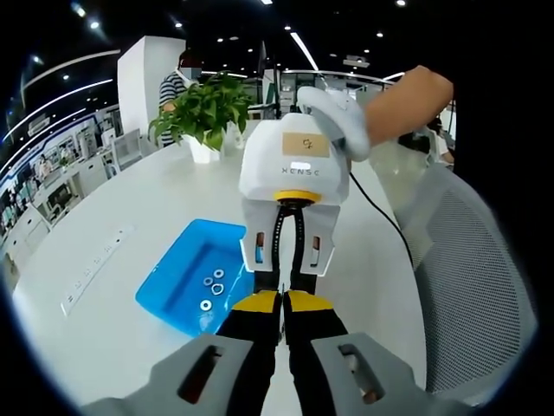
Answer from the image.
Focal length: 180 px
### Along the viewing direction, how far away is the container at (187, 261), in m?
approx. 0.252 meters

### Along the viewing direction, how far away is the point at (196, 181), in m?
approx. 0.519 meters

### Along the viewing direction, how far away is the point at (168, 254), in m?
approx. 0.215 meters

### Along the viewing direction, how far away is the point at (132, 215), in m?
approx. 0.374 meters

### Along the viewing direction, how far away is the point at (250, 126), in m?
approx. 1.343 meters

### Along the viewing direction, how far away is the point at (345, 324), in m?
approx. 0.182 meters

